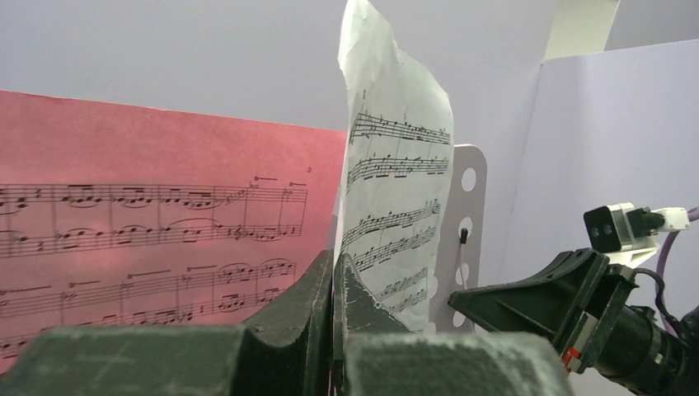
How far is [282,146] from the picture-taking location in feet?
0.56

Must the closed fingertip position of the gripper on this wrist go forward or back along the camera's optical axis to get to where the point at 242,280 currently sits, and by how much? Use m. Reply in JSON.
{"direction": "forward", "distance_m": 0.038}

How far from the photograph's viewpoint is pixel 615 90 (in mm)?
708

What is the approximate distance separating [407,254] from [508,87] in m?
0.74

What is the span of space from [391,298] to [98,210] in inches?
5.48

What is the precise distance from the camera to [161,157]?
14.9 centimetres

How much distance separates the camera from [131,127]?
141 mm

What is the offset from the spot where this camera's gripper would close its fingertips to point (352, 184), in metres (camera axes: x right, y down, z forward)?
(0.007, -0.030, -0.016)

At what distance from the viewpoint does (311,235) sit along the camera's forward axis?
0.20 m

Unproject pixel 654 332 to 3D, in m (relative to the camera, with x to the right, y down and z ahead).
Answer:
(0.229, 0.101, 0.268)

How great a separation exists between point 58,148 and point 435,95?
0.543 ft

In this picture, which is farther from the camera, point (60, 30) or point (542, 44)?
point (542, 44)

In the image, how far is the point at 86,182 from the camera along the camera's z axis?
0.14 meters

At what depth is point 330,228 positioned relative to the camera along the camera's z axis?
20.7cm

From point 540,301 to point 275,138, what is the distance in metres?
0.25

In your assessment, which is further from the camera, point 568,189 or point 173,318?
point 568,189

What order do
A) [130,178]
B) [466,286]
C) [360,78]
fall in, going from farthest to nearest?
[466,286] > [130,178] > [360,78]

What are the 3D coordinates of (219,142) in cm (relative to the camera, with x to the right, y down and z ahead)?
(-6.0, -2.6, 15.9)

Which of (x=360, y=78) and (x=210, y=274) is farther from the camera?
(x=210, y=274)

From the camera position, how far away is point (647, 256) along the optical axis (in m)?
0.29

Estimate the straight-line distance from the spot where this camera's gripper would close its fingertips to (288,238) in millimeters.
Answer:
51

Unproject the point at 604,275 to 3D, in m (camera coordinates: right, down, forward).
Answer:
(0.195, 0.060, 0.274)

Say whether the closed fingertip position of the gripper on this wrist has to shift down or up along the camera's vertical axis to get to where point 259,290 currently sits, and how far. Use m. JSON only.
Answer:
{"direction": "down", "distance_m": 0.025}

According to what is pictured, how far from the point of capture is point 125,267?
0.16 m

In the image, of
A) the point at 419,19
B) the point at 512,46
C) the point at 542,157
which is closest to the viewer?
the point at 419,19

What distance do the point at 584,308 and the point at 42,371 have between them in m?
0.32

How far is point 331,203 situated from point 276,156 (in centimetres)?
4.1
